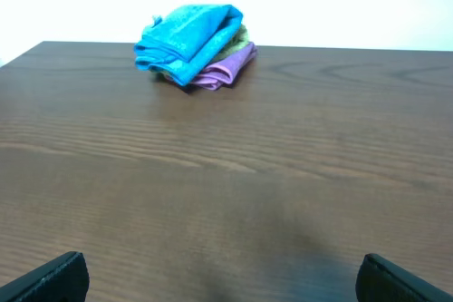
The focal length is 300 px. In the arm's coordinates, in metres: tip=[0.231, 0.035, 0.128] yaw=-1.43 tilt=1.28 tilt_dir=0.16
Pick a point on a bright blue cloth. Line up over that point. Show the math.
Bright blue cloth: pixel (184, 40)
Going straight down, the gripper lands: below the picture
Error right in the picture ≈ -0.053 m
Error up in the picture ≈ 0.360 m
Picture right, in the arm's axes = (cos(yaw), sin(yaw)) = (cos(-1.43), sin(-1.43)) = (0.140, -0.990)
Picture up, in the arm's axes = (-sin(yaw), cos(yaw)) = (0.990, 0.140)
Move = error right × picture right + error up × picture up = -0.053 × (0.140, -0.990) + 0.360 × (0.990, 0.140) = (0.349, 0.103) m
New position = tip + move = (0.231, 0.035) + (0.349, 0.103) = (0.580, 0.138) m
Length of the move = √(0.349² + 0.103²) = 0.364 m
Lined up already (within 0.02 m)? 0.364 ≥ 0.02, so no
